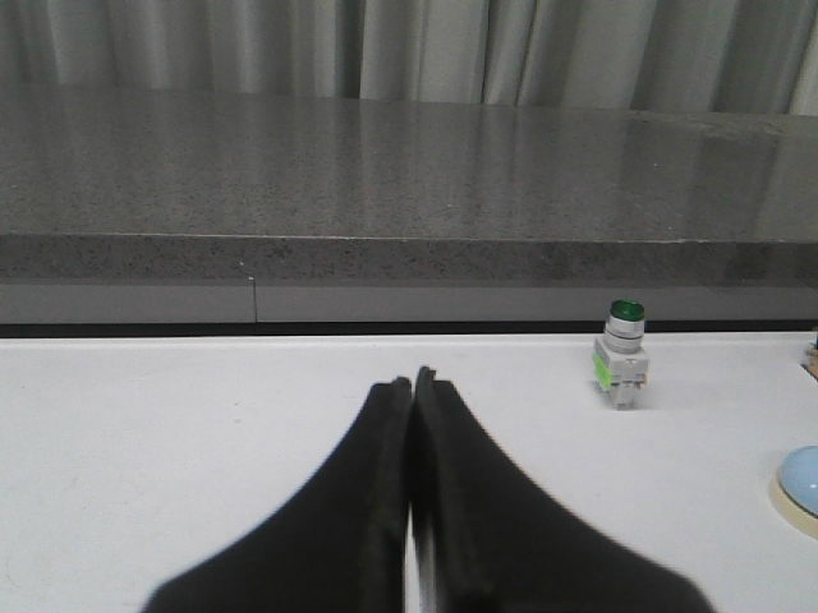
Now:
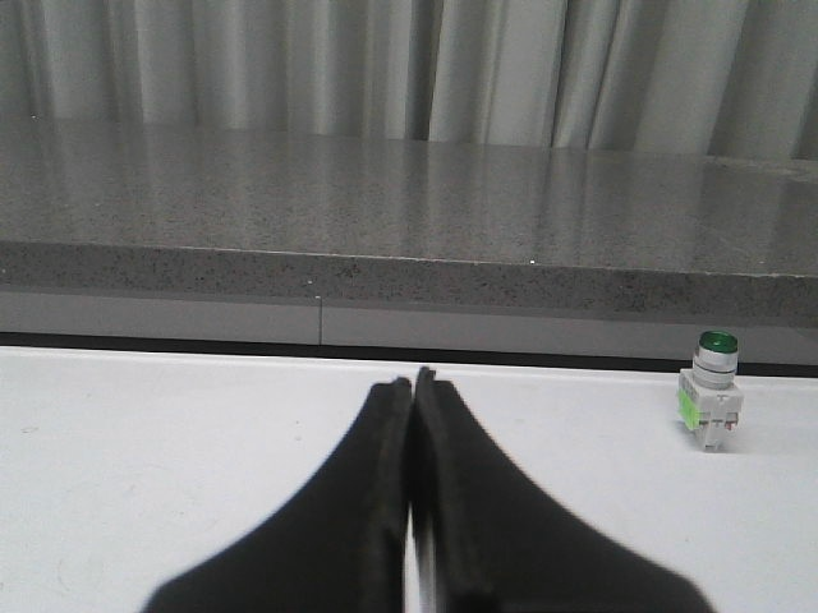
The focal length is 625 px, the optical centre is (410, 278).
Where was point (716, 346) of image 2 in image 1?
[625, 315]
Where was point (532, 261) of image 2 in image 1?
[459, 235]
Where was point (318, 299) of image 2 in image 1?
[251, 280]
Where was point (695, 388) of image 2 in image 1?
[607, 353]
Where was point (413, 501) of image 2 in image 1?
on the gripper
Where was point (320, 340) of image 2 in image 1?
[256, 318]
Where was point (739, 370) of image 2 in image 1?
[648, 330]
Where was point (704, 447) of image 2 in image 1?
[617, 405]
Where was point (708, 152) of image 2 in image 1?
[631, 106]
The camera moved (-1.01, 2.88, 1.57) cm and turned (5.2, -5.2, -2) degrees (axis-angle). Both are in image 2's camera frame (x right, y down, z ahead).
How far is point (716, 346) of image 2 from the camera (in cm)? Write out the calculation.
Same point in image 1: (625, 315)
Lens distortion: small
With the camera's turn undone = (625, 315) rotated by (-5.2, 5.2, 2) degrees = (691, 384)
Disparity in y = 384 − 346 = 38 px
Pixels from centre = 384 − 278 = 106 px
Depth = (focal length × move down − pixels from centre × move ahead) / disparity = (625 × 2.88 − 106 × 1.57) / 38 = (1800 − 166.42) / 38 = 1633.58 / 38 = 43.0 cm
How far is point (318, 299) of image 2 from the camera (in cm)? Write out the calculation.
Same point in image 1: (251, 280)
Lens distortion: small
With the camera's turn undone = (251, 280) rotated by (-5.2, 5.2, 2) degrees = (309, 332)
Disparity in y = 332 − 299 = 33 px
Pixels from centre = 332 − 278 = 54 px
Depth = (focal length × move down − pixels from centre × move ahead) / disparity = (625 × 2.88 − 54 × 1.57) / 33 = (1800 − 84.78) / 33 = 1715.22 / 33 = 52.0 cm
